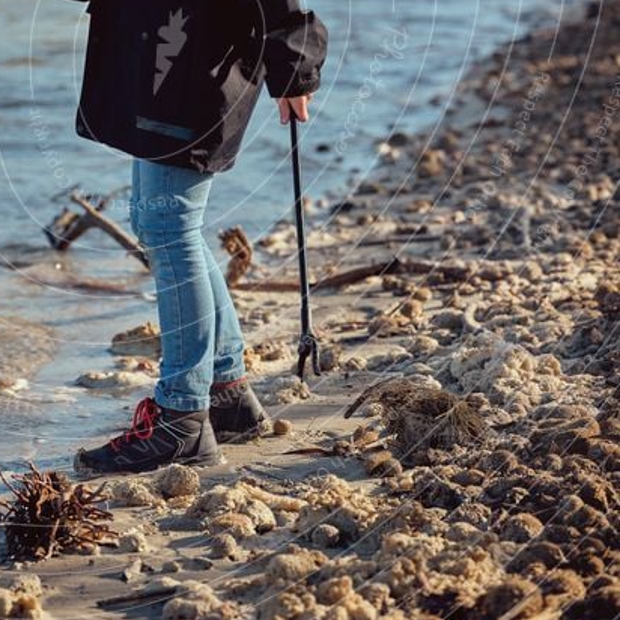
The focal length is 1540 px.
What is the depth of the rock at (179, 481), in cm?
357.4
